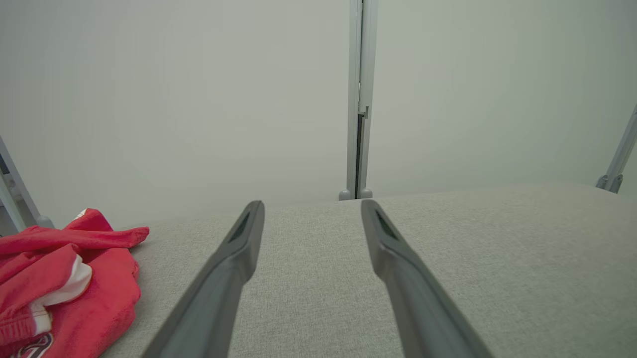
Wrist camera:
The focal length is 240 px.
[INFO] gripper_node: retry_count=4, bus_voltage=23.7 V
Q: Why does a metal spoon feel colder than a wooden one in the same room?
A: Metal conducts heat away from your hand faster than wood does.
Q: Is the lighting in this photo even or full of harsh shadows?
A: Fairly even and soft.
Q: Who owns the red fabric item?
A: The photo can't tell me that.
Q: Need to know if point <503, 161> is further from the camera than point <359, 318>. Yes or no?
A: yes
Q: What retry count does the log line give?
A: The log line gives a retry count of 4.
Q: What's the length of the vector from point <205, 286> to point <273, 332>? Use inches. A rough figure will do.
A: 7 inches
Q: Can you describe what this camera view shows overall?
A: Two grey gripper fingers reach over a light grey, textured surface. A crumpled red piece of fabric with white parts lies at the left edge. Behind the surface are plain pale panels with metal posts.
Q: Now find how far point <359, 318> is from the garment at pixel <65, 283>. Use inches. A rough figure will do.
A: 10 inches
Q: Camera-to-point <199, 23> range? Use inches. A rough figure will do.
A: 22 inches
